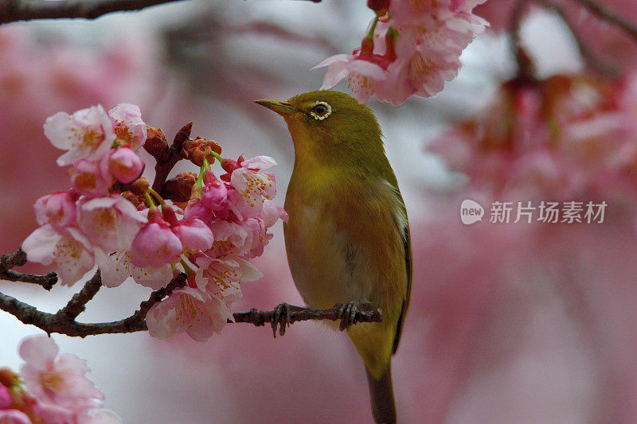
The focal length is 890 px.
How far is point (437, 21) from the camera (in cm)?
20.1
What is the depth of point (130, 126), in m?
0.200
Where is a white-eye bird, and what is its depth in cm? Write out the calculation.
Location: (347, 228)
Endpoints: (318, 92), (390, 422)
Size in pixels = √((390 - 318)² + (422 - 92)²) = 338 px
Physical size ≈ 10.8 cm
Distance from the camera = focal length · physical size / size in pixels = 890 · 10.8 / 338 = 28.4 cm
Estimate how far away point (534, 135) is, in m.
0.355
